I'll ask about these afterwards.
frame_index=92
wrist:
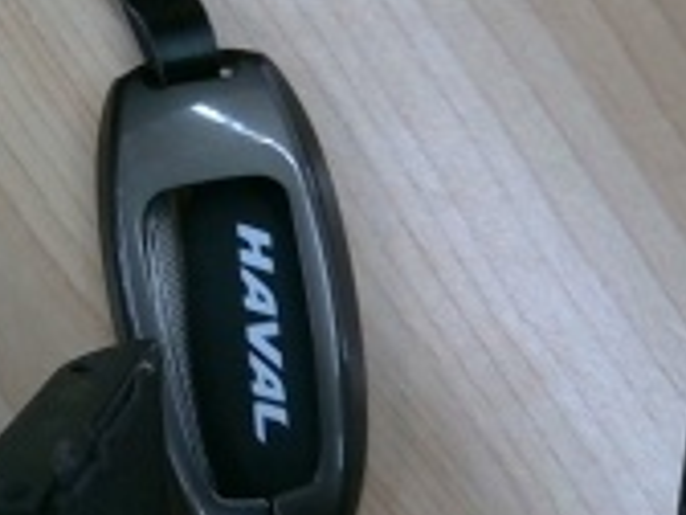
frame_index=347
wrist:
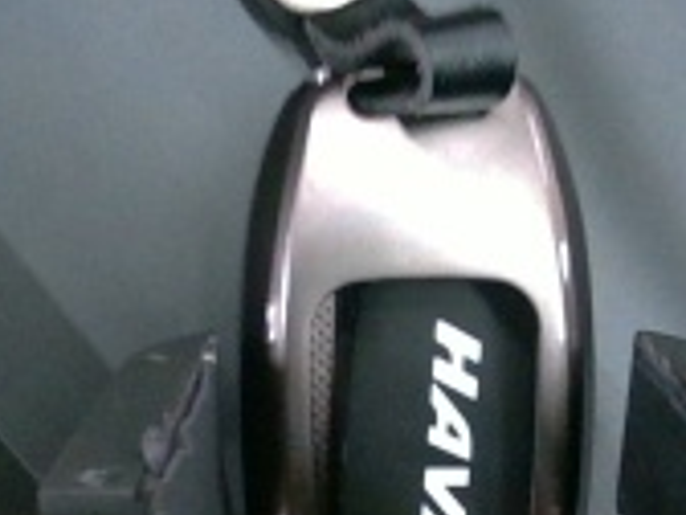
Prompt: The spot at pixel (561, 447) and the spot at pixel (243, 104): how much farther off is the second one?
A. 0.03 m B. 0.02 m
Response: A

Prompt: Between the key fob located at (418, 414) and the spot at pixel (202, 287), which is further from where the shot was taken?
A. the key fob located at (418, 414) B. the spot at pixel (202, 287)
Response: B

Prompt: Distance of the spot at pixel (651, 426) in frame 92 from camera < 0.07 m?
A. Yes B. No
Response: B

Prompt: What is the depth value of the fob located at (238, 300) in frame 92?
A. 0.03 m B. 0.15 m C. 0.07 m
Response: B

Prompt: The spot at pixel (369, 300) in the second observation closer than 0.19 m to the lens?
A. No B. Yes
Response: B

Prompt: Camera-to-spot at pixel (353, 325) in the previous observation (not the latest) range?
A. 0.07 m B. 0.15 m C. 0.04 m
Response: B

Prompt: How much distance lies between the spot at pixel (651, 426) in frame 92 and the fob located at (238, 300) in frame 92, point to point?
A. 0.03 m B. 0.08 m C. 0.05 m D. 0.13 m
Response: B

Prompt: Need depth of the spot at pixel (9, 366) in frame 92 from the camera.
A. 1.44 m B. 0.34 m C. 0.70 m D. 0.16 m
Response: D

